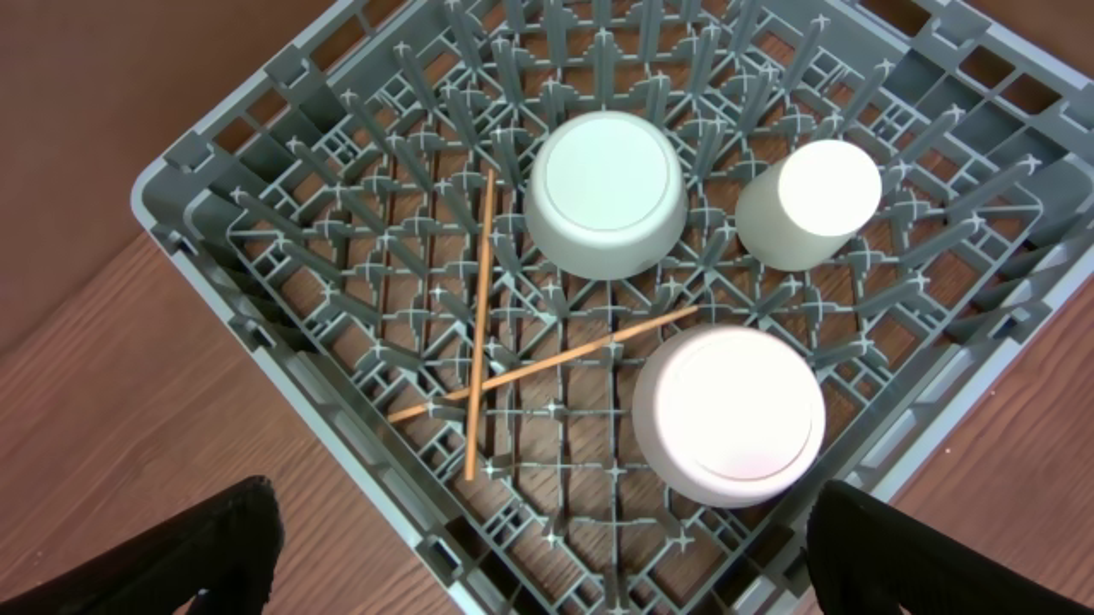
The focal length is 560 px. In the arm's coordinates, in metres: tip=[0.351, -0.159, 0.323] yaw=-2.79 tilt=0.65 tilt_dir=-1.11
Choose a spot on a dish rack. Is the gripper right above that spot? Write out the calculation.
Dish rack: pixel (305, 204)
Going straight down, the gripper lands at: (580, 447)
Error right in the image ~ -0.230 m
Error up in the image ~ 0.196 m
Image right, in the arm's axes = (cos(yaw), sin(yaw)) = (cos(-2.79), sin(-2.79)) = (-0.939, -0.344)
Image up, in the arm's axes = (-sin(yaw), cos(yaw)) = (0.344, -0.939)
Move = error right * image right + error up * image up = -0.230 * (-0.939, -0.344) + 0.196 * (0.344, -0.939) = (0.283, -0.105) m
Goal = tip + move = (0.351, -0.159) + (0.283, -0.105) = (0.634, -0.264) m
Distance to move = sqrt(0.283**2 + (-0.105)**2) = 0.302 m
Lined up (within 0.02 m)? 0.302 >= 0.02, so no
